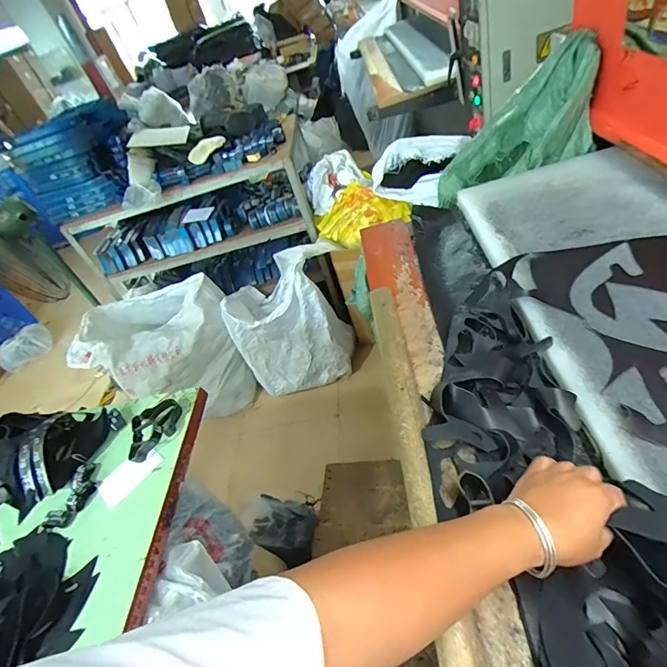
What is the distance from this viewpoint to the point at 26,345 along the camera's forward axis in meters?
2.13

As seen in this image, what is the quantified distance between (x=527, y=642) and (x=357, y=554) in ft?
0.66

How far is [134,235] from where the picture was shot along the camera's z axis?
1.80 metres

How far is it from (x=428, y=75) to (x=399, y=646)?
6.567ft

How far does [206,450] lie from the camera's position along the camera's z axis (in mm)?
1859

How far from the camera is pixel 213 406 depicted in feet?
6.13

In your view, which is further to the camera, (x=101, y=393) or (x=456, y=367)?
(x=101, y=393)

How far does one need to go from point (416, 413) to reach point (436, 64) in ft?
6.61

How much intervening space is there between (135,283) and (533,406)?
6.831 ft

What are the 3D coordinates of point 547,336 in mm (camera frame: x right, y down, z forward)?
(313, 4, 605)

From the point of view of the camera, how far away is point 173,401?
3.663ft

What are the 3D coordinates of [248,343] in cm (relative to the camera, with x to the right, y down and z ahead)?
(-39.1, 4.4, 189.8)

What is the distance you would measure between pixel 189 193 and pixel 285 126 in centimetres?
56.2

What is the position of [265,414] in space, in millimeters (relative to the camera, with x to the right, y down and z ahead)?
(-322, 384, 1965)

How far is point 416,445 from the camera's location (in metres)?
0.53

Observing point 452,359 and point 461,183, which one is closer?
point 452,359

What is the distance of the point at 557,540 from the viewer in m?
0.36

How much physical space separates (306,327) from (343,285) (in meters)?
0.26

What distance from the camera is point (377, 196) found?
5.697 ft

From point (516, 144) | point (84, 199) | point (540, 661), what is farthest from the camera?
point (84, 199)

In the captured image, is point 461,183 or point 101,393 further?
point 101,393

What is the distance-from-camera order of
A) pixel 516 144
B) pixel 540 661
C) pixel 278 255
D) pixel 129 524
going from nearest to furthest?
pixel 540 661, pixel 129 524, pixel 516 144, pixel 278 255

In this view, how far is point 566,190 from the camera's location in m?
0.84
